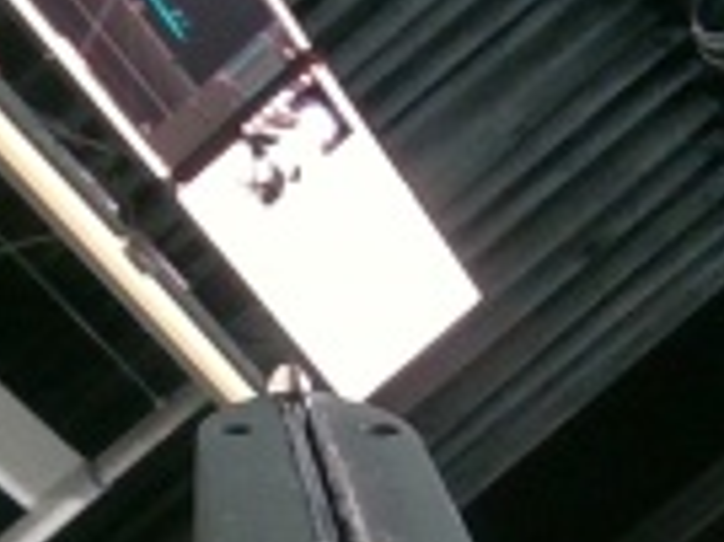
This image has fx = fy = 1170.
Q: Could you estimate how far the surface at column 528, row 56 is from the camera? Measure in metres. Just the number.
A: 2.58
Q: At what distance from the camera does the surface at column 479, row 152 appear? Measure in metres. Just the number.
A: 2.61
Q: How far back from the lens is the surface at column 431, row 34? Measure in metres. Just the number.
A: 2.47
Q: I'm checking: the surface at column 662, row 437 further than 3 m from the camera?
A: No
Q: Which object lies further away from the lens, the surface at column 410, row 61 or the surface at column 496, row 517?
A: surface at column 410, row 61
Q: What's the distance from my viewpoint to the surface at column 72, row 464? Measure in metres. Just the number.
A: 2.17
